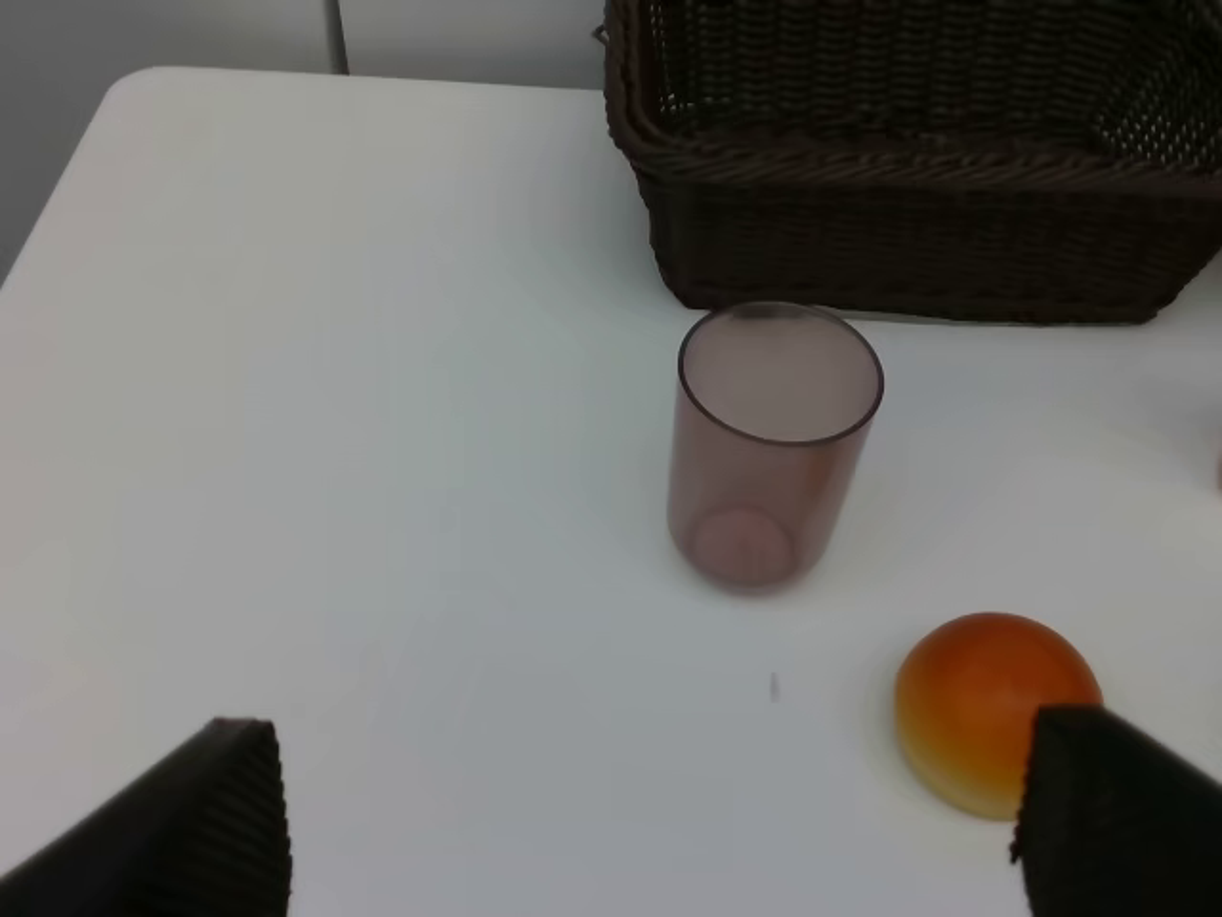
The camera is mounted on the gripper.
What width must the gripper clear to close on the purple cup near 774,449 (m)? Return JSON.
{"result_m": 0.065}
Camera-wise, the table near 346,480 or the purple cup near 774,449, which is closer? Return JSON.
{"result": "purple cup"}
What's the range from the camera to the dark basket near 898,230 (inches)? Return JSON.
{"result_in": 19.6}
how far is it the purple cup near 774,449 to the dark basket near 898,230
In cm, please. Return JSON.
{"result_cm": 16.7}
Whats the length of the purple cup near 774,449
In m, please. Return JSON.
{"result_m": 0.112}
